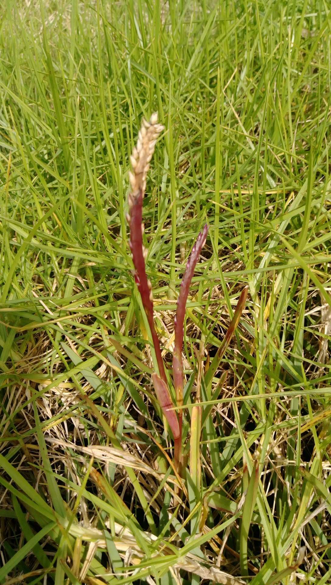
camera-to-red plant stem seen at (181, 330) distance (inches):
9
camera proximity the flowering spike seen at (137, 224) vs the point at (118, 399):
flowering spike seen at (137, 224)
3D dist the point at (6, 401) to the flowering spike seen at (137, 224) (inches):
7
